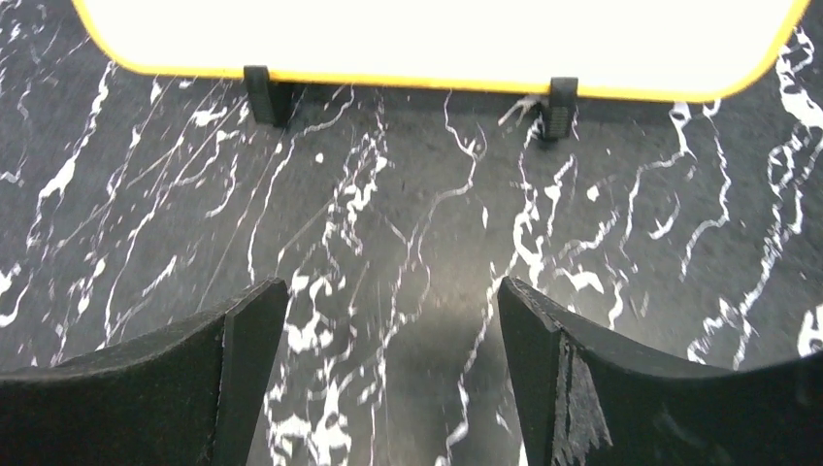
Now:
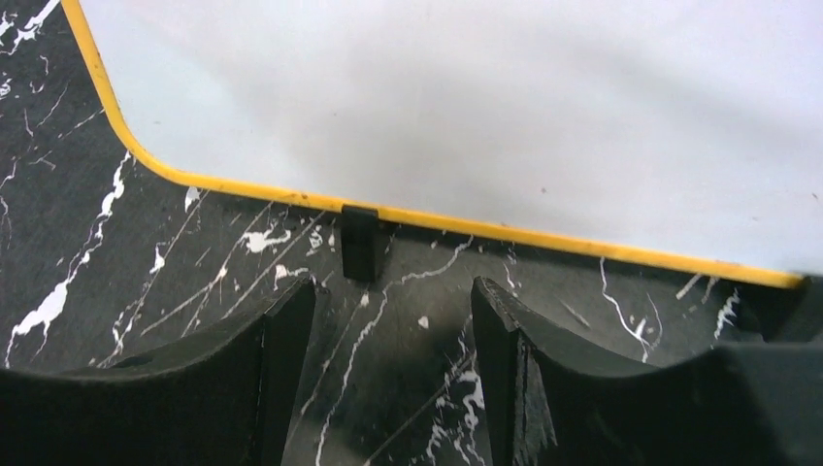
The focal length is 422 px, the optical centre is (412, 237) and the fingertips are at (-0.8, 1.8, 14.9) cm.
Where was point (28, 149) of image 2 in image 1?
[37, 72]
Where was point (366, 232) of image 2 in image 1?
[262, 83]
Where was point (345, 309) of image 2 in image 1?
[265, 154]
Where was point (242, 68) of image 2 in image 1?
out of view
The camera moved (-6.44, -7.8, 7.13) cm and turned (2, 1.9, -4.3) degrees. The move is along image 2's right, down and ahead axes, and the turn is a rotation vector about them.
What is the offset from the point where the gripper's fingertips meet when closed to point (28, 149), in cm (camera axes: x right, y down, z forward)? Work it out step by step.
Same point in image 1: (37, 72)
Lens distortion: small
With the camera's turn undone = (37, 72) rotated by (-2, -1.9, 4.3) degrees = (30, 56)
Shift in y = 56 - 149 = -93 px
Pixels from centre = 56 - 237 = -181 px
Depth = (focal length * move down - pixels from centre * move ahead) / shift = (422 * (-7.8) - (-181) * 7.13) / (-93) = (-3291.6 - (-1290.53)) / (-93) = -2001.07 / (-93) = 21.5 cm
Right of the camera: about -19.8 cm
Down from the camera: about -4.6 cm
From the fingertips = (right, down, depth) - fingertips = (-19.8, -4.6, 21.5) - (-0.8, 1.8, 14.9) = (-19.0, -6.4, 6.6) cm
If I closed now, would that point be between the fingertips? no
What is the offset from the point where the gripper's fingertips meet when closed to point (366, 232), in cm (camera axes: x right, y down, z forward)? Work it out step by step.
Same point in image 1: (262, 83)
Lens distortion: small
With the camera's turn undone = (262, 83) rotated by (-2, -1.9, 4.3) degrees = (260, 86)
Shift in y = 86 - 232 = -146 px
Pixels from centre = 86 - 237 = -151 px
Depth = (focal length * move down - pixels from centre * move ahead) / shift = (422 * (-7.8) - (-151) * 7.13) / (-146) = (-3291.6 - (-1076.63)) / (-146) = -2214.97 / (-146) = 15.2 cm
Right of the camera = (x - centre x) * depth / focal length = (366 - 412) * 15.2 / 422 = -1.7 cm
Down from the camera = (y - centre y) * depth / focal length = (232 - 237) * 15.2 / 422 = -0.2 cm
From the fingertips = (right, down, depth) - fingertips = (-1.7, -0.2, 15.2) - (-0.8, 1.8, 14.9) = (-0.9, -2.0, 0.3) cm
If I closed now, would that point be between the fingertips? no
